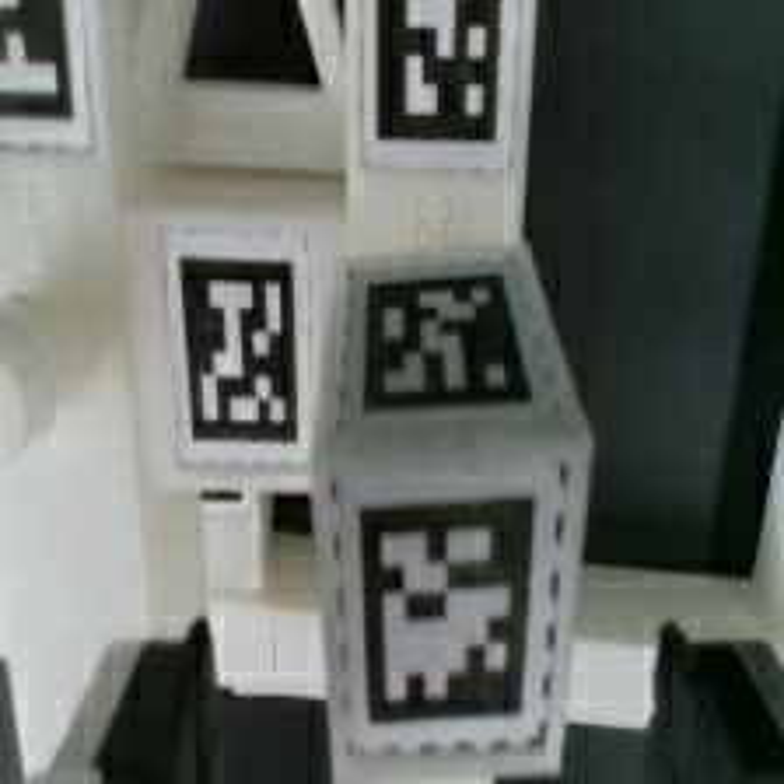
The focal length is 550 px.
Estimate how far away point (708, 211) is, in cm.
19.3
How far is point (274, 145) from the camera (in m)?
0.10
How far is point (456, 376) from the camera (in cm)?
6.9
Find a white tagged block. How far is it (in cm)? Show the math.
Pixel: (453, 460)
Edge pixels: (316, 514), (582, 514)
Span in the image = 582 - 316 = 266 px
True span ≈ 3.1 cm
Distance from the camera = focal length · true span / span in the image = 550 · 3.1 / 266 = 6.4 cm
